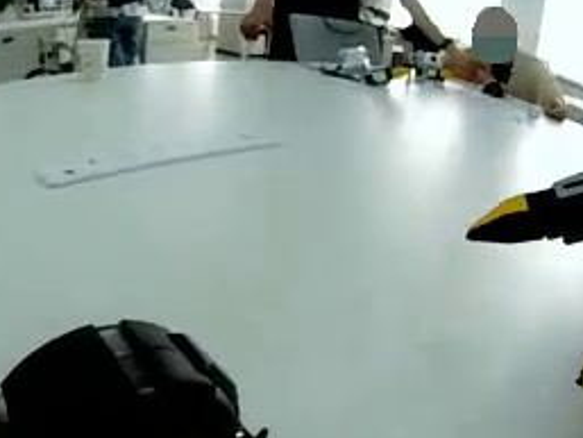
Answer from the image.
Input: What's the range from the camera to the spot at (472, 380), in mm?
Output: Approx. 271 mm.
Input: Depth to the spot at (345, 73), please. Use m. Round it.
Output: Approx. 1.20 m.
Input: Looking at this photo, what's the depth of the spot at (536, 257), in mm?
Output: Approx. 452 mm.
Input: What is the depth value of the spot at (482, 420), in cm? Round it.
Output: Approx. 24 cm.
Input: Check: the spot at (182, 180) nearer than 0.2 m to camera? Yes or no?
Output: No.
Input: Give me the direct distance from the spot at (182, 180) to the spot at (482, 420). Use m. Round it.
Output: Approx. 0.36 m.
